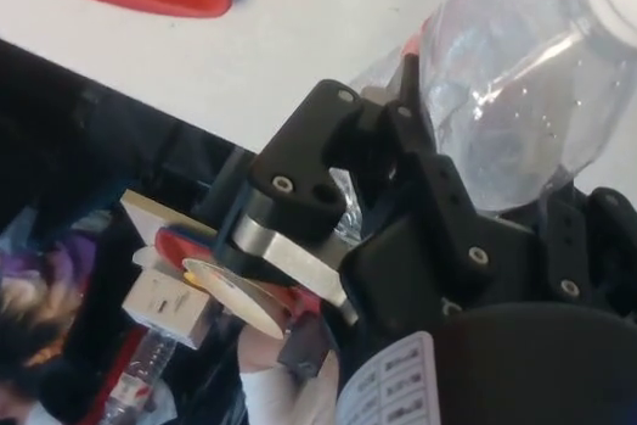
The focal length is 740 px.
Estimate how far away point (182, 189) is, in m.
1.955
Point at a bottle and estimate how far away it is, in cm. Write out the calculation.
Pixel: (134, 387)
Edges: (119, 379), (149, 395)
Span in the image = √((149 − 119)² + (395 − 379)²) = 34 px
Real span ≈ 6.5 cm
Distance = focal length × real span / span in the image = 740 × 6.5 / 34 = 141.5 cm
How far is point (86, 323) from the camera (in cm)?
263.6
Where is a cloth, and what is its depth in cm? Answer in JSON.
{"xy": [291, 415], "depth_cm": 186.4}
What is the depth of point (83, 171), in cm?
200.3
